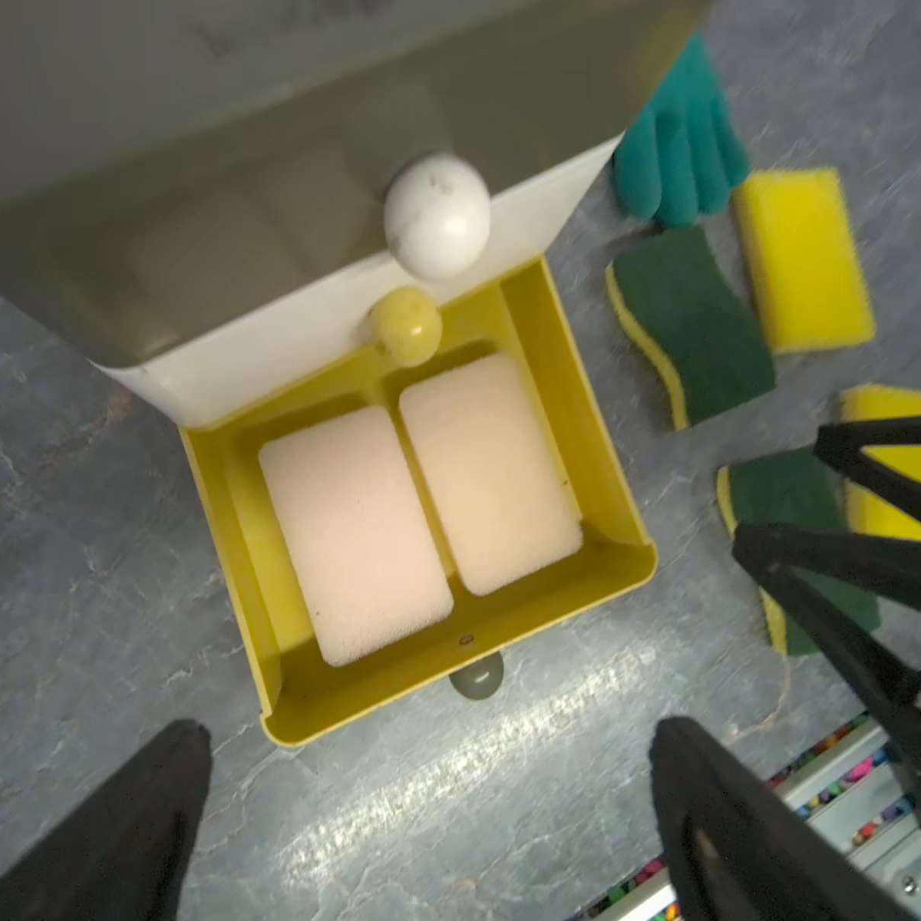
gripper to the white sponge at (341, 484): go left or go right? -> left
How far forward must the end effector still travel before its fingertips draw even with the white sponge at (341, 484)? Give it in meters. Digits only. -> 0.173
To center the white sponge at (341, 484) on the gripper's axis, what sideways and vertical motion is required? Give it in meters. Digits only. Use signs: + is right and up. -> (-0.040, -0.048)
